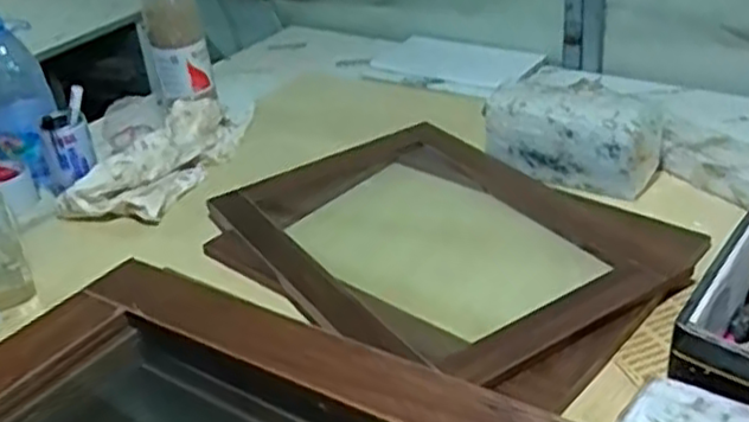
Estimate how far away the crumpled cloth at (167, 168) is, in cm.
115.8
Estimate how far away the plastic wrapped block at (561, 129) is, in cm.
104.4
